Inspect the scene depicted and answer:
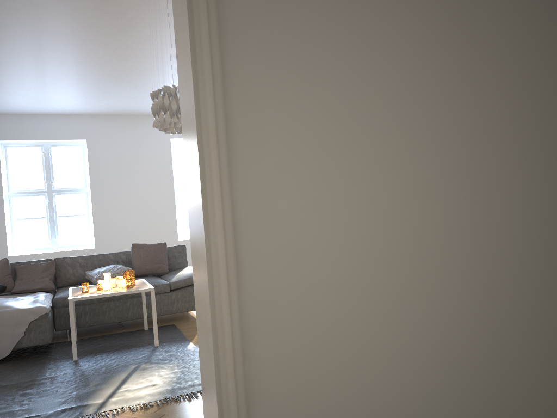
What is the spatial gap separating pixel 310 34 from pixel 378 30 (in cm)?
19

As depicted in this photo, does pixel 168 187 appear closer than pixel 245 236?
No

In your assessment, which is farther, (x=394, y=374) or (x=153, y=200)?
(x=153, y=200)

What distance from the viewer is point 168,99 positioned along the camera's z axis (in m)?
3.49

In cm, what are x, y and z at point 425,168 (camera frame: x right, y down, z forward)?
(38, -12, 124)

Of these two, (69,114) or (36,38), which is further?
(69,114)

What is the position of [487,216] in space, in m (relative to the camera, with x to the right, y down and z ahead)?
(0.57, 0.00, 1.32)

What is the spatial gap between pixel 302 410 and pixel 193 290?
4.08 m

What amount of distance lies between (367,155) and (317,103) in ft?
0.59

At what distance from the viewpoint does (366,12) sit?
1.18 metres

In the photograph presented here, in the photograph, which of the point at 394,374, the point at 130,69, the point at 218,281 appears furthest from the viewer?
the point at 130,69

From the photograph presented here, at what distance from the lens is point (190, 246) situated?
26.8 ft

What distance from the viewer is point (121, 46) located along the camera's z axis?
4.71 metres

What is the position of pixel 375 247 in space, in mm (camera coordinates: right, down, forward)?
(236, 75, 1179)

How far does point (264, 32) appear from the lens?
3.53 ft

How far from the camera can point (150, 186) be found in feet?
26.0

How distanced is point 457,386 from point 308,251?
57 cm

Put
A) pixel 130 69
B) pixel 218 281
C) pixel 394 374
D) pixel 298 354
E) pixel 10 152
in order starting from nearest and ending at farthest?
pixel 218 281, pixel 298 354, pixel 394 374, pixel 130 69, pixel 10 152

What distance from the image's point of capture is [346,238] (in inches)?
45.3

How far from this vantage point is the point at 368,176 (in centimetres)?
117

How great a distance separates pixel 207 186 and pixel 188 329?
12.7 ft

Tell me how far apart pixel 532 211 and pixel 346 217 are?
619 millimetres

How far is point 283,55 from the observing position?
1.09 m
